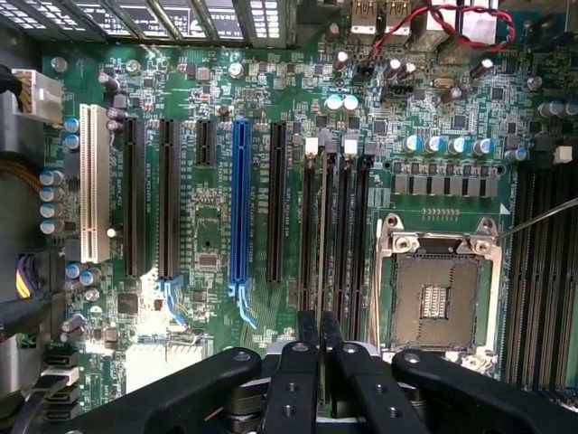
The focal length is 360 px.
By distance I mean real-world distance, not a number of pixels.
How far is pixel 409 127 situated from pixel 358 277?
9.1 cm

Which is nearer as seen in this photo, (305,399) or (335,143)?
(305,399)

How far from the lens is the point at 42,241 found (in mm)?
206

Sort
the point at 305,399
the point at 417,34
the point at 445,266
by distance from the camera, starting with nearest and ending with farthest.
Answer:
1. the point at 305,399
2. the point at 417,34
3. the point at 445,266

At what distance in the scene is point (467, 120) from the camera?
203 mm

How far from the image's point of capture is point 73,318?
203 millimetres

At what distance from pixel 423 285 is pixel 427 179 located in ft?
0.203

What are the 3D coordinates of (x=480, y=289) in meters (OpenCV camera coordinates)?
(0.115, 0.041, 0.210)

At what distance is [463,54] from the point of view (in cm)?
18.8

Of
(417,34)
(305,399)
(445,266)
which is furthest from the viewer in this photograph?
(445,266)

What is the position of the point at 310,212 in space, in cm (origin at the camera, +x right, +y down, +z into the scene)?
(1.3, -0.5, 20.3)

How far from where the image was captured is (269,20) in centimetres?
16.8

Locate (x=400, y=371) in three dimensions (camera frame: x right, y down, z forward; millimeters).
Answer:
(32, 42, 99)

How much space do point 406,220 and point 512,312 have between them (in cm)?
8.3

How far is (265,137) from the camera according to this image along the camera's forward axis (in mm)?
203

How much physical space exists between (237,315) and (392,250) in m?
0.098

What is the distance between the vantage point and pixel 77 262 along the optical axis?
0.672 feet

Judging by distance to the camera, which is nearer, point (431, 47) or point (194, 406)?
point (194, 406)

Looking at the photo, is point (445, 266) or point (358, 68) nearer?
point (358, 68)

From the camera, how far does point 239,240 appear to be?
198mm

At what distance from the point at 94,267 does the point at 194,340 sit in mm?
73

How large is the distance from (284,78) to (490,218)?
145mm

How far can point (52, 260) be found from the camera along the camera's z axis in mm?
194
